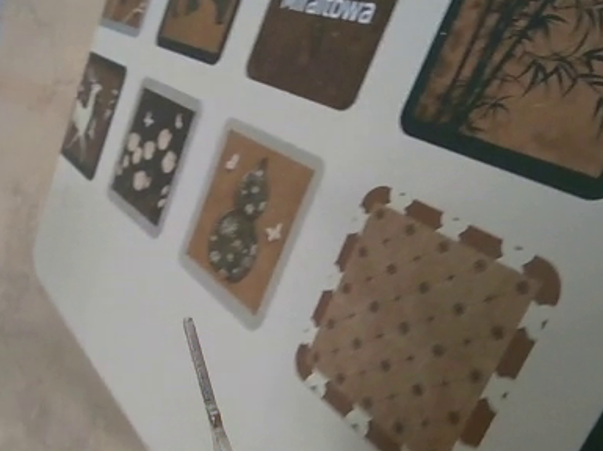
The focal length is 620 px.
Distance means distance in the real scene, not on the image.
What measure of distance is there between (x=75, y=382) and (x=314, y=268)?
11.82 inches

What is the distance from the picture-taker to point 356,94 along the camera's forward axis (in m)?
0.12

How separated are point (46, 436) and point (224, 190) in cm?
31.9

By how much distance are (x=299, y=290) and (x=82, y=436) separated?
0.938ft

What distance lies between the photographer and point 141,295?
16.4 cm

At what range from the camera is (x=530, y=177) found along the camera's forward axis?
9.3 centimetres

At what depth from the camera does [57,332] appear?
1.310ft

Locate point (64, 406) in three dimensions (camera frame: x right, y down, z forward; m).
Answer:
(-0.151, 0.115, 0.373)

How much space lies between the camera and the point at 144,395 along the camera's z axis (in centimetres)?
15.5

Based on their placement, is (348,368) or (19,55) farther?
(19,55)

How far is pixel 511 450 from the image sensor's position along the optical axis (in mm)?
86

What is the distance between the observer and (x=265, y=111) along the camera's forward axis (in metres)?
0.14

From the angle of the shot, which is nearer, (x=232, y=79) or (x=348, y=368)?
(x=348, y=368)

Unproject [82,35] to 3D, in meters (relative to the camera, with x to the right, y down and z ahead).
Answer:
(-0.164, -0.142, 0.456)

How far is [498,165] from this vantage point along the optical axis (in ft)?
0.32

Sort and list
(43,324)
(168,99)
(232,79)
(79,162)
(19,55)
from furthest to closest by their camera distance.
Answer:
(19,55) > (43,324) > (79,162) > (168,99) > (232,79)

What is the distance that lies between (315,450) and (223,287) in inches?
1.73

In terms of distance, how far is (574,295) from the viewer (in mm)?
85

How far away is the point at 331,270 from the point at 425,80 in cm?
3.7

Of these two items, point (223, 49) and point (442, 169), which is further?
point (223, 49)

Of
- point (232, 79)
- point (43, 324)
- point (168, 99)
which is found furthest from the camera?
point (43, 324)

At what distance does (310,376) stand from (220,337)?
0.03 metres

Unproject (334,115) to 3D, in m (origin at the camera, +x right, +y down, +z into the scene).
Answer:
(0.006, -0.021, 0.124)
